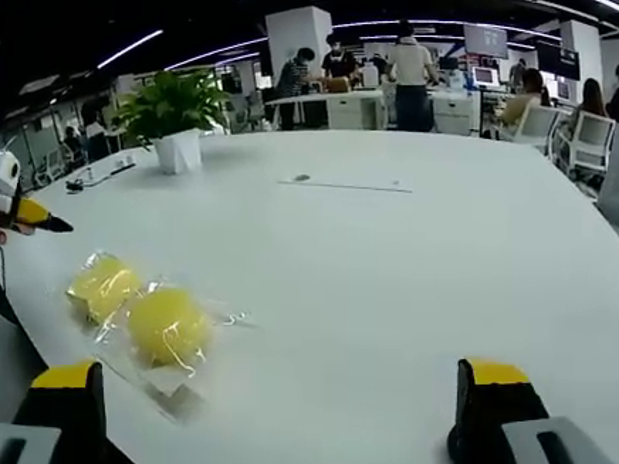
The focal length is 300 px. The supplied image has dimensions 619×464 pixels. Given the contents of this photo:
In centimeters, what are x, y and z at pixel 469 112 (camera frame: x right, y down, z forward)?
(164.6, -119.8, 255.5)

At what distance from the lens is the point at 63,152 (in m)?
4.511

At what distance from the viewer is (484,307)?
0.275 m

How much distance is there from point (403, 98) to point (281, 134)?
5.998 ft

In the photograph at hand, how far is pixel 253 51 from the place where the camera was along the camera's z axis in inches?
209.79

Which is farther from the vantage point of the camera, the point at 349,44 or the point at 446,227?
the point at 349,44

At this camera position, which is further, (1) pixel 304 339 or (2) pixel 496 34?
(2) pixel 496 34

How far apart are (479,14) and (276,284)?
706.5 centimetres

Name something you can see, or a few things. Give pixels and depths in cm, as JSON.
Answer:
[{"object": "round block", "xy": [165, 324], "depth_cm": 24.3}, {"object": "plant", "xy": [178, 112], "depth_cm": 75.9}, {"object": "table", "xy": [420, 270], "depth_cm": 34.5}]

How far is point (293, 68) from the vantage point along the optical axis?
11.970 ft

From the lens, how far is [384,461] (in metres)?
0.159

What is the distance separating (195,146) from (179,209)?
0.363 metres

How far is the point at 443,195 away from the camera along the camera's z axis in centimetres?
52.8

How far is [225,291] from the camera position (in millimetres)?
346

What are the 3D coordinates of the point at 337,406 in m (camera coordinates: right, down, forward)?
(0.025, 0.137, 0.206)

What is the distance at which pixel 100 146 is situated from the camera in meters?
4.511

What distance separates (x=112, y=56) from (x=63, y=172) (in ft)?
8.701

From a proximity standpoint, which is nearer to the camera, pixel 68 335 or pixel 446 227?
pixel 68 335
